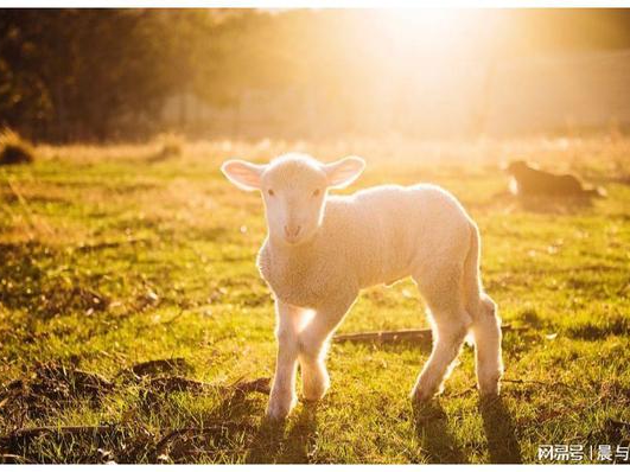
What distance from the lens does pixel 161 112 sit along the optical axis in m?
61.1

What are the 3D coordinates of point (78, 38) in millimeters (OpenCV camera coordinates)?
(-12998, -10885, 39509)

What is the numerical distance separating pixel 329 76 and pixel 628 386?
51.0m

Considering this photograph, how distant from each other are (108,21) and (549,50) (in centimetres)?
2393

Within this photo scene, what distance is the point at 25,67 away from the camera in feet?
122

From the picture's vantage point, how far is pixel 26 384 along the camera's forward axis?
16.3 ft

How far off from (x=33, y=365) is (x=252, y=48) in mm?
46832

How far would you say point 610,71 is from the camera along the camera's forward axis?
40.4 metres

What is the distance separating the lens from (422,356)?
578 cm

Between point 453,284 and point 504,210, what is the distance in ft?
29.4

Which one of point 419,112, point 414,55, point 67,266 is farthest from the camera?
point 419,112

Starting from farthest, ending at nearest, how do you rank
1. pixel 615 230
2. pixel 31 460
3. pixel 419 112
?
pixel 419 112, pixel 615 230, pixel 31 460

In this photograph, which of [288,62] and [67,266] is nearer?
[67,266]

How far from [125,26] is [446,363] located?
133 ft

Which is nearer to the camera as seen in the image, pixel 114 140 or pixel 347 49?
pixel 114 140

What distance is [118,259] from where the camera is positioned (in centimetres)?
938

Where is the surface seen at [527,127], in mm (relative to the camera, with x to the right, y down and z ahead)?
(13405, -6852, 44335)

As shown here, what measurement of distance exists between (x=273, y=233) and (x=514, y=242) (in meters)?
7.06

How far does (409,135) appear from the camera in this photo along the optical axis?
1690 inches

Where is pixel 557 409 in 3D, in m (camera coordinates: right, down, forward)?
(1.57, 1.13, 4.56)

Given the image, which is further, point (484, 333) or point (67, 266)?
point (67, 266)

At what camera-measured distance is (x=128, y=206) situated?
13190mm

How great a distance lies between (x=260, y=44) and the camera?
50121mm
